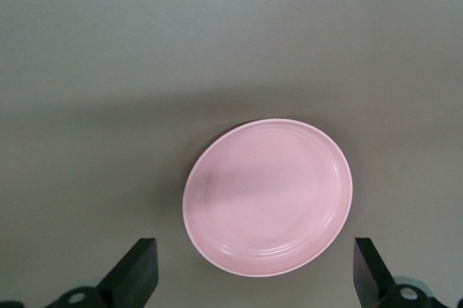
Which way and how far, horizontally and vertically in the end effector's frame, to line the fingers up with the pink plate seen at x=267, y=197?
0.2 cm left / 5.3 cm down.
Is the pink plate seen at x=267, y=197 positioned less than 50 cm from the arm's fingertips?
Yes.
